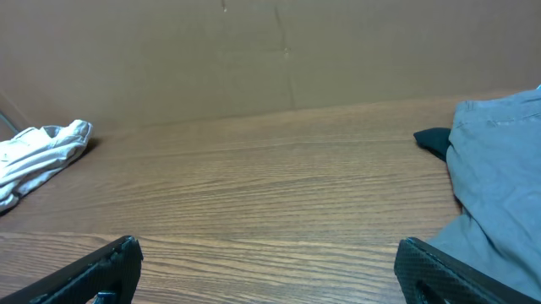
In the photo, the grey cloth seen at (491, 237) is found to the right of the gripper.
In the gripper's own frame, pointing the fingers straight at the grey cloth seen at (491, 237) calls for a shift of 20.0 centimetres to the right and 10.1 centimetres down.
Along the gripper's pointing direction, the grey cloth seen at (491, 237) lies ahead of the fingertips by 11.9 centimetres.
